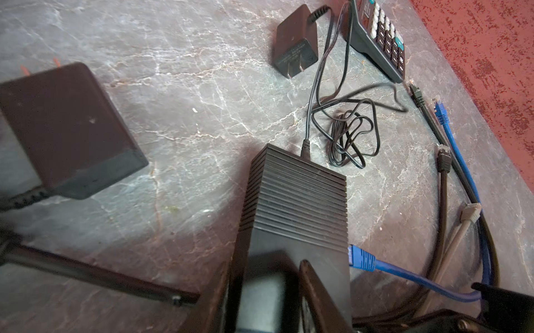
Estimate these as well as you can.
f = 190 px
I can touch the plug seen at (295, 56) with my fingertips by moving thirty millimetres right, ninety-four millimetres up and one hundred thirty millimetres forward.
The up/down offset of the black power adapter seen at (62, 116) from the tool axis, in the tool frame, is sixty-nine millimetres up.
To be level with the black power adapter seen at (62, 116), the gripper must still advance twenty-two millimetres.
